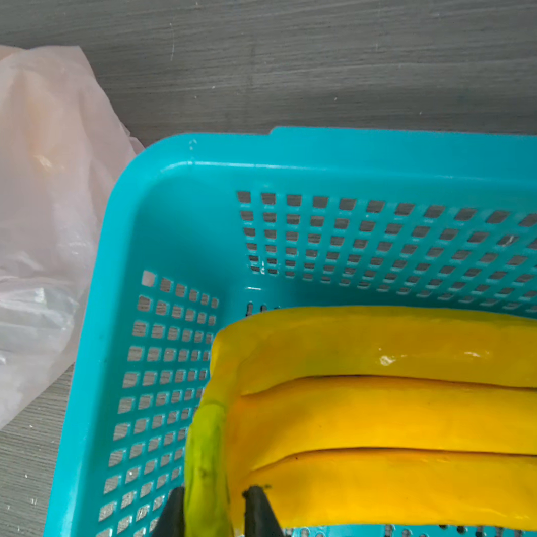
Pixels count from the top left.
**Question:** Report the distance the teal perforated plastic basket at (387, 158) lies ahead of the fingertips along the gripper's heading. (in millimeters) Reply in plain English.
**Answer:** Measured along the approach axis, the fingertips are short of the teal perforated plastic basket at (387, 158) by 64 mm.

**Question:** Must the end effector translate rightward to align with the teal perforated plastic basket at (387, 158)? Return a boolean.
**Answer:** True

